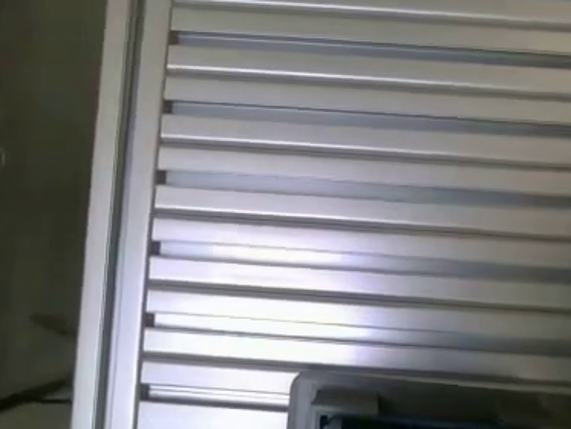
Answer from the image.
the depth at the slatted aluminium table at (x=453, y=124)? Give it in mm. 331 mm
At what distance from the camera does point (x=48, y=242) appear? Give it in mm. 1251 mm
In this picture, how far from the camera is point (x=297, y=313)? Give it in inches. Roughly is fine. 13 in
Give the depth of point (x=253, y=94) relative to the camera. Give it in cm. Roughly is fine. 35 cm
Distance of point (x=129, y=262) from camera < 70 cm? yes
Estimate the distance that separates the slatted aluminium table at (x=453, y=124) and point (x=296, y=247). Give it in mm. 111 mm
